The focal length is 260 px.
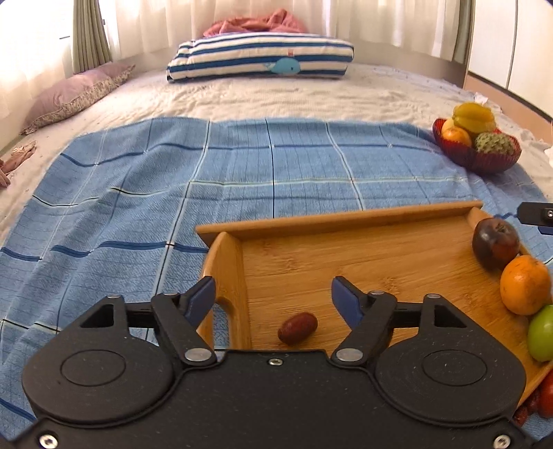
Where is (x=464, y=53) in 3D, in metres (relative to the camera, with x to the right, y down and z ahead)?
(1.190, -1.046, 1.041)

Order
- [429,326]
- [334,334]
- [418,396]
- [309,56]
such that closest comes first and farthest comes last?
[418,396]
[429,326]
[334,334]
[309,56]

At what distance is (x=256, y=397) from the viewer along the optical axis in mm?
46

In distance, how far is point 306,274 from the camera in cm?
22.4

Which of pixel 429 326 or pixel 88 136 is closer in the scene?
pixel 429 326

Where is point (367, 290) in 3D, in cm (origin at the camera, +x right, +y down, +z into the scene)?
(8.0, 6.3, 21.1)

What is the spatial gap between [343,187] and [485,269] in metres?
0.211

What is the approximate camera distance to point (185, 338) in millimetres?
66

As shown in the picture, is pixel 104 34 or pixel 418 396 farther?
pixel 104 34

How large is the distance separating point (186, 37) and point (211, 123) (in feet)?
3.632

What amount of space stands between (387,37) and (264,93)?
108.5 cm

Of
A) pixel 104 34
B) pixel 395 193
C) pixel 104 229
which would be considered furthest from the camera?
pixel 104 34

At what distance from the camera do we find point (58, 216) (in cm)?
27.4

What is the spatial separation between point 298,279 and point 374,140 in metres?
0.333

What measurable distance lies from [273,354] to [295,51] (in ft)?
3.093

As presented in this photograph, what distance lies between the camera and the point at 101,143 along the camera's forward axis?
1.279ft

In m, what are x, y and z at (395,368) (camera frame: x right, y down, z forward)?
(0.030, 0.037, 0.051)

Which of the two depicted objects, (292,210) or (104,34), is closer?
(292,210)

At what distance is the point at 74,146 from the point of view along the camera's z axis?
0.374 m

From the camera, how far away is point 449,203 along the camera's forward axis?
0.906ft

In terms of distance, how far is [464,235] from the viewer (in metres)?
0.257

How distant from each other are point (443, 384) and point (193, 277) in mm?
215

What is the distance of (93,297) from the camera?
19.4 centimetres
